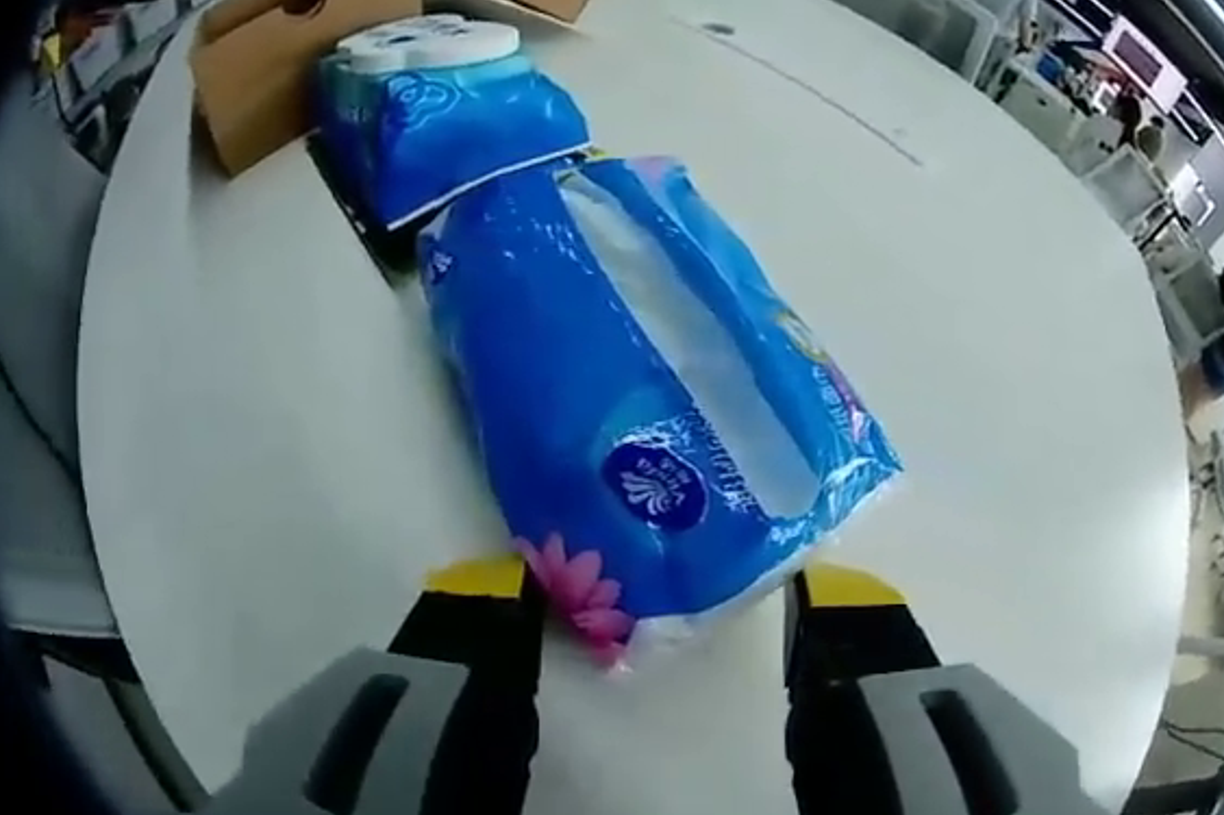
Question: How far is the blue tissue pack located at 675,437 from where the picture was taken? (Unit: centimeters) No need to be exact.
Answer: 9cm

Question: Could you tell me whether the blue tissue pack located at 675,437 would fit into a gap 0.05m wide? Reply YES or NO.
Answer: NO

